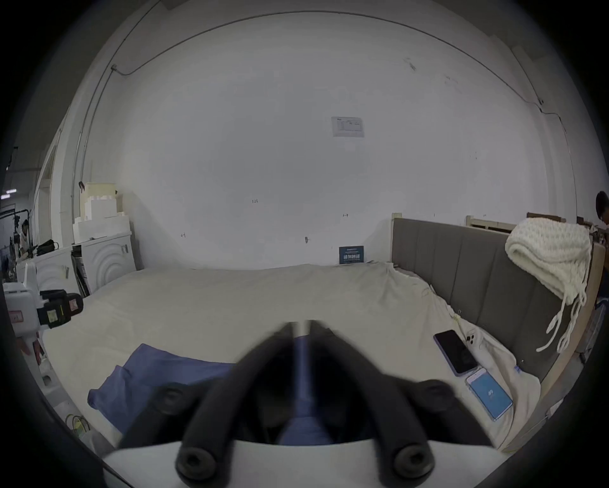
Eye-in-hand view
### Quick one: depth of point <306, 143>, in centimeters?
~111 centimeters.

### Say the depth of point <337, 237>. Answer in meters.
~1.22 meters.

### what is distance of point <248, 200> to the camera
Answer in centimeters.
~118 centimeters.

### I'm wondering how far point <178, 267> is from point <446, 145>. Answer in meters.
~2.50 meters.

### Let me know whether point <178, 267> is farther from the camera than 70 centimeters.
Yes.

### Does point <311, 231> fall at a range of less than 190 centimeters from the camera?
Yes.

